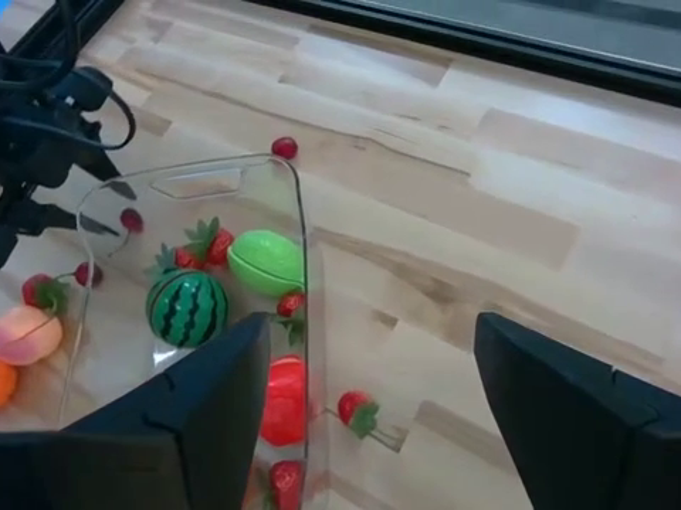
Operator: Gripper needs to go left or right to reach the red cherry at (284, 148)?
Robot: left
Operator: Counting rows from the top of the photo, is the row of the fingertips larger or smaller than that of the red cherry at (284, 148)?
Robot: larger
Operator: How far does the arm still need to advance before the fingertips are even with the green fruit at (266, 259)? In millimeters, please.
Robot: 239
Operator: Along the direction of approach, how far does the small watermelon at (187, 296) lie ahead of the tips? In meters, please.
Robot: 0.216
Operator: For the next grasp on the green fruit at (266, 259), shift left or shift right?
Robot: left
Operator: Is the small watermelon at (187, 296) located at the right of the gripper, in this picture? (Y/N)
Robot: N
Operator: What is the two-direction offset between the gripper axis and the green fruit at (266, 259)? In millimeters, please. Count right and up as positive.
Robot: [-70, -76]
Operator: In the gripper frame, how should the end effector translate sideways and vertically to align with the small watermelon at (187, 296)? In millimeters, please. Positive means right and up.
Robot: [-127, -97]
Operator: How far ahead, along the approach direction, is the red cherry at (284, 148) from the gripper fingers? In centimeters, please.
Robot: 35.0
